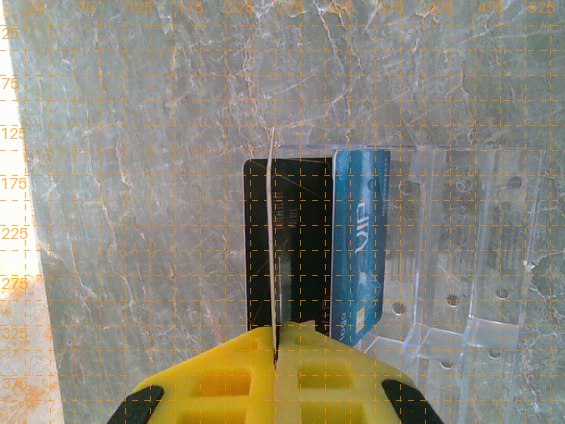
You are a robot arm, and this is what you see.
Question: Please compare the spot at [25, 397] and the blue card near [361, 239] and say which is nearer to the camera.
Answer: blue card near [361, 239]

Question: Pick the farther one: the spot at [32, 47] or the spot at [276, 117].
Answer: spot at [32, 47]

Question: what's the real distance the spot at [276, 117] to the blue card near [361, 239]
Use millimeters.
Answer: 123

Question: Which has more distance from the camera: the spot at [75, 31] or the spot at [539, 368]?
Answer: spot at [75, 31]

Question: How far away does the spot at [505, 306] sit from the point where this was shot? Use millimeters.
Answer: 192

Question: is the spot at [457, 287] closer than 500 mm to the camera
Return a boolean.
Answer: true

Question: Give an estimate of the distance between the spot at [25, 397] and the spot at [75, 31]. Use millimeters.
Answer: 411

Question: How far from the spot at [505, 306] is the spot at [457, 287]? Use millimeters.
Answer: 25

